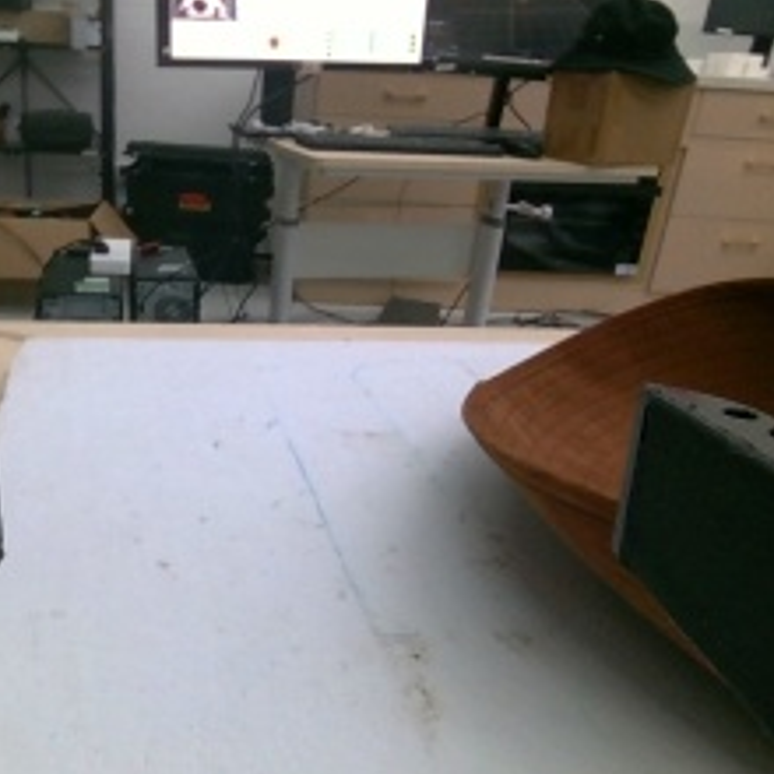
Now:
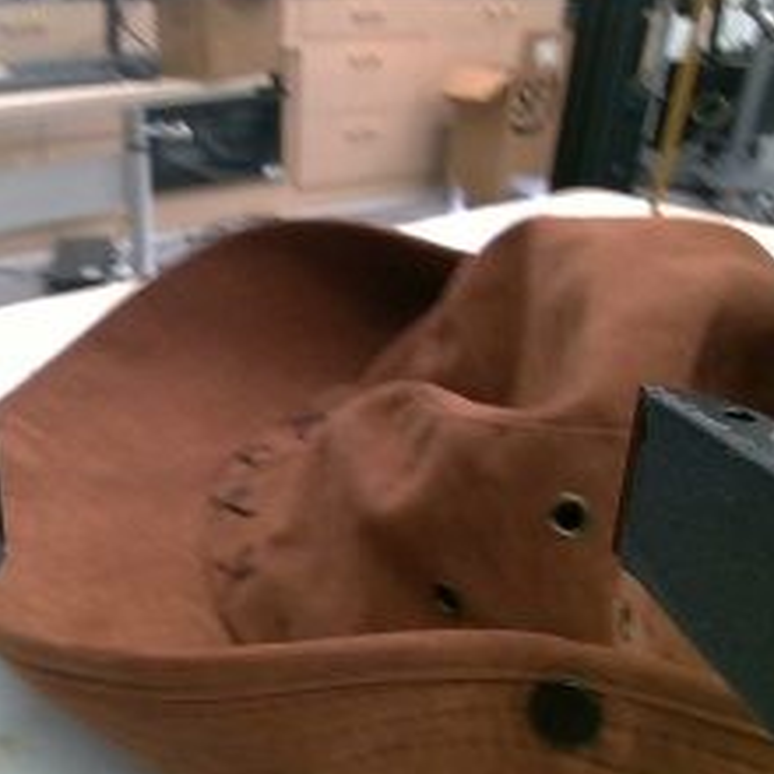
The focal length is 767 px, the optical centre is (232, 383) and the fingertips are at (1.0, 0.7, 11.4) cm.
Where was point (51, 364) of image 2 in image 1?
[520, 365]
